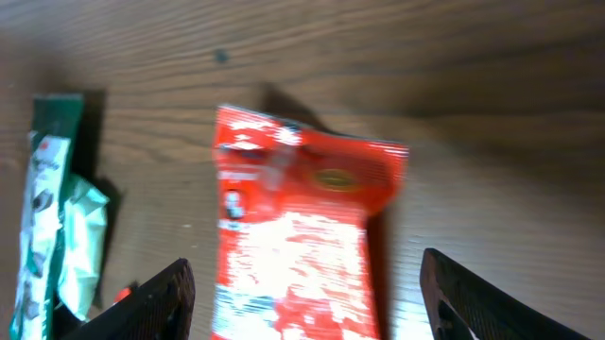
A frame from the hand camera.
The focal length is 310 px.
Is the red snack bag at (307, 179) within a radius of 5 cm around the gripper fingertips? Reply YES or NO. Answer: NO.
